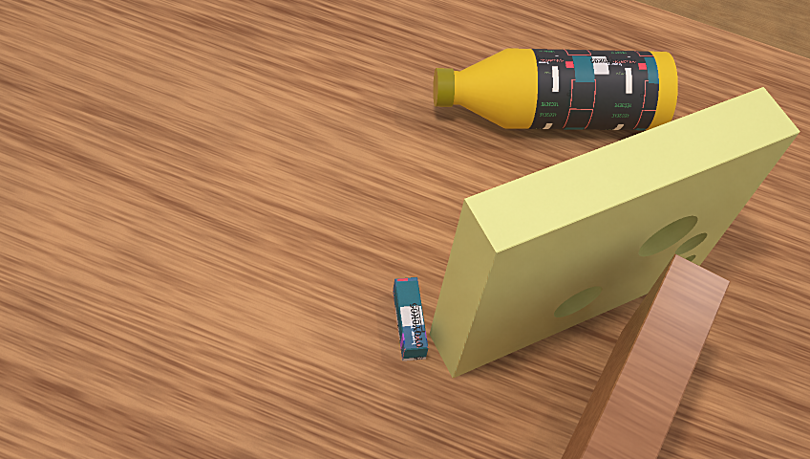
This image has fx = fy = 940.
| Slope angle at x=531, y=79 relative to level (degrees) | 26° |
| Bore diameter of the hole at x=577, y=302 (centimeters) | 3.7 centimetres |
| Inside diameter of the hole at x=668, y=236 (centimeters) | 4.3 centimetres |
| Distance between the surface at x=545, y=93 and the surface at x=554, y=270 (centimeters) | 20.1 centimetres |
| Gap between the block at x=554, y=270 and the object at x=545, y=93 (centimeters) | 8.4 centimetres |
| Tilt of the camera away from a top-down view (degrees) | 31° |
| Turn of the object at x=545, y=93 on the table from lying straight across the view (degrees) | 3° |
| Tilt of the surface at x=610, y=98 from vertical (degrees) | 39° |
